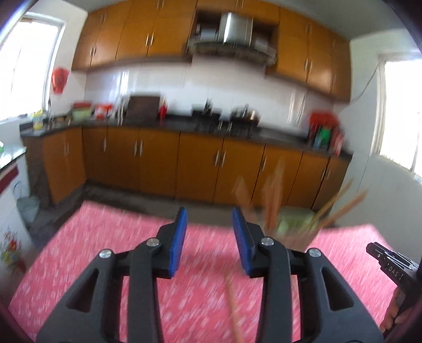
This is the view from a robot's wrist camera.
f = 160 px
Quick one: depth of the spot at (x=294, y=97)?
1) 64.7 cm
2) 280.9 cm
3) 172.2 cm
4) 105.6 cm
3
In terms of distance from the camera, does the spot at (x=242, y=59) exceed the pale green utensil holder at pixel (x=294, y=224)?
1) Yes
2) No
1
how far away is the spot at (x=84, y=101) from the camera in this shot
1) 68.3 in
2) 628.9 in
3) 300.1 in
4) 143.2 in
1
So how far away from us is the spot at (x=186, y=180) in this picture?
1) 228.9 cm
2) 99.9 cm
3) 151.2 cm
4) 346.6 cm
3
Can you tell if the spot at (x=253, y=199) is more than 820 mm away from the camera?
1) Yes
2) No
1
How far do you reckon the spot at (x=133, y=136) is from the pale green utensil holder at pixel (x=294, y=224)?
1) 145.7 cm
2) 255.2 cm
1
